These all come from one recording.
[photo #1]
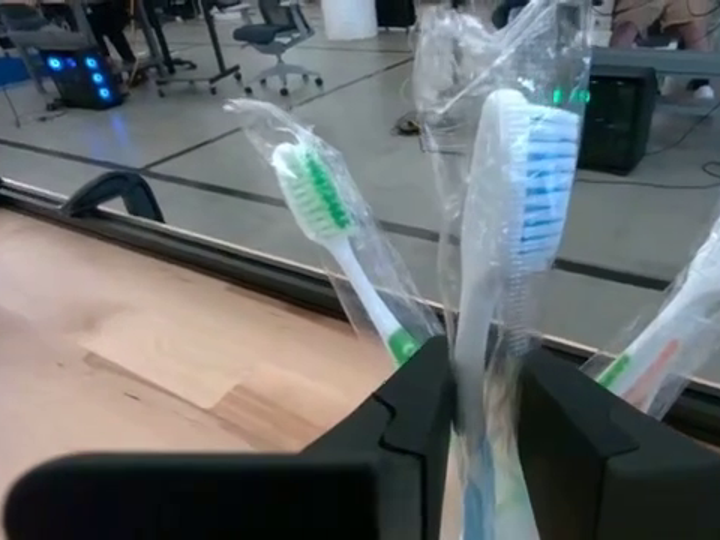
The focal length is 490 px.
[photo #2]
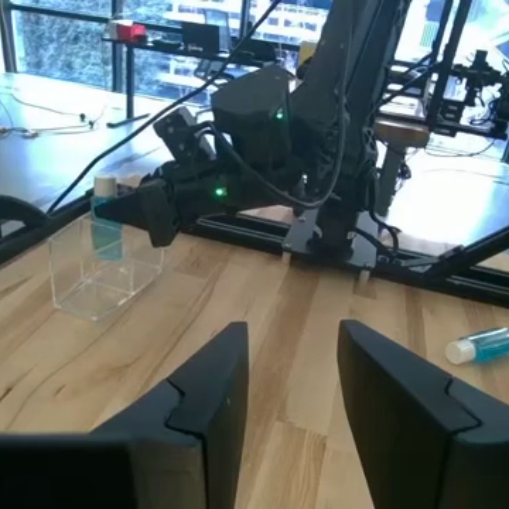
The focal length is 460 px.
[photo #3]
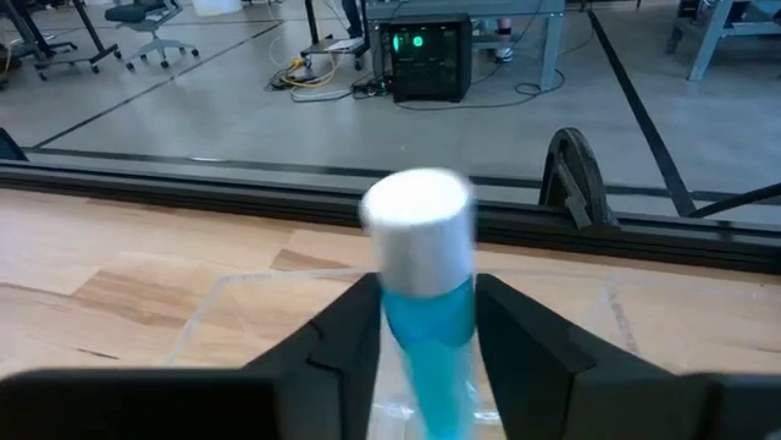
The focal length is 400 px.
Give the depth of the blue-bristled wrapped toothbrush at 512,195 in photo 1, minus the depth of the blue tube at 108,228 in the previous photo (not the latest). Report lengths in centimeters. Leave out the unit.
-39.3
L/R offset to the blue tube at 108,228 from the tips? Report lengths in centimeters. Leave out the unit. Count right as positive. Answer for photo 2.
-16.6
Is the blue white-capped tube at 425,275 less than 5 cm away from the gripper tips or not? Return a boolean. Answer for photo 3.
true
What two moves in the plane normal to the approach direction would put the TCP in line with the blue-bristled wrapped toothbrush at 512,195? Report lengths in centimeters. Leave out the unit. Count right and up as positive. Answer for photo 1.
0.3, 3.8
